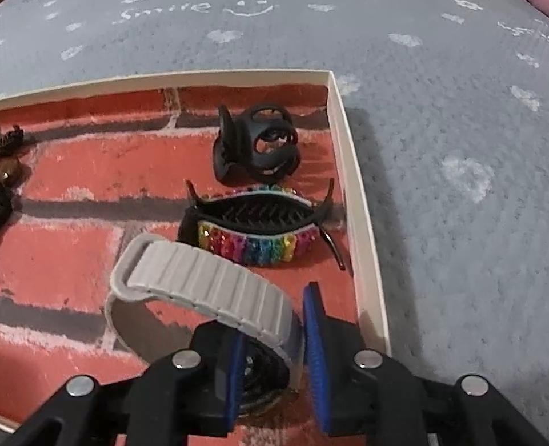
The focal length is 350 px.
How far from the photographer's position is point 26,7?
58.6 cm

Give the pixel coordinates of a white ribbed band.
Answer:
(210, 277)

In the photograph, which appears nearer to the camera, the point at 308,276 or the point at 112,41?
the point at 308,276

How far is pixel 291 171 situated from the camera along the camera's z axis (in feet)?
0.662

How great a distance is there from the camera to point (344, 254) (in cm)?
17.9

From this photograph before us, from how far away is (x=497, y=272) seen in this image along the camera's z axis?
166 millimetres

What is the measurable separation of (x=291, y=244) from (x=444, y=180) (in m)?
0.117

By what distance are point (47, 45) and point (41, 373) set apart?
0.474 meters

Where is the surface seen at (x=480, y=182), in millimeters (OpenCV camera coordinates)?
(138, -25, 206)

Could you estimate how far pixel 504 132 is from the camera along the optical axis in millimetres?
239

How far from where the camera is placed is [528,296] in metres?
0.156

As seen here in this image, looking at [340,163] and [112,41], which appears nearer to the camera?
[340,163]

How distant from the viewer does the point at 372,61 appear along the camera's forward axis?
1.009ft

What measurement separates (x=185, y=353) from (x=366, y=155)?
0.609ft

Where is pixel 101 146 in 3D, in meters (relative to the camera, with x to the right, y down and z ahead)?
(-0.128, -0.055, 0.234)

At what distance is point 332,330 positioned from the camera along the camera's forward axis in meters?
0.090

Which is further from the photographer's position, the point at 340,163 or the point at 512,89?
the point at 512,89

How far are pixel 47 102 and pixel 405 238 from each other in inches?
11.51
